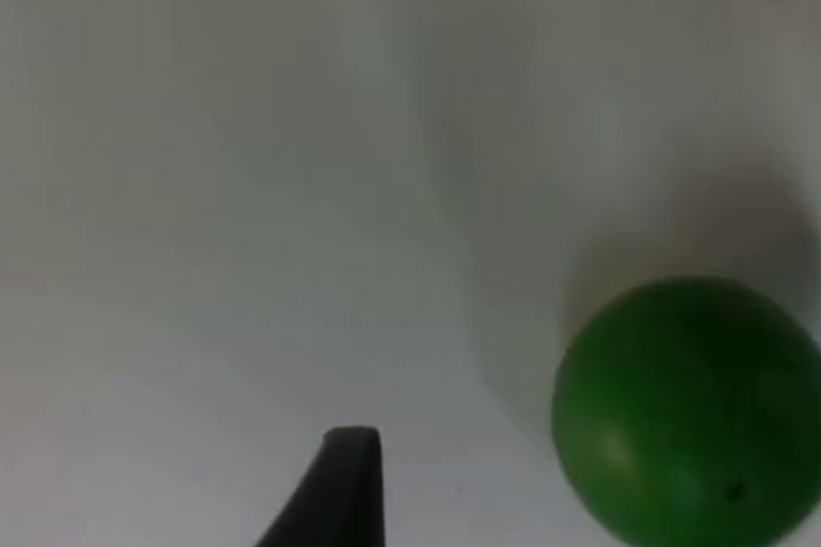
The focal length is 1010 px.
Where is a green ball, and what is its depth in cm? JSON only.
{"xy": [696, 406], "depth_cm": 14.1}
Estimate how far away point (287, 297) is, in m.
0.174
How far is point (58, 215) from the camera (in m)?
0.171
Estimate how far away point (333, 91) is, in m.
0.169
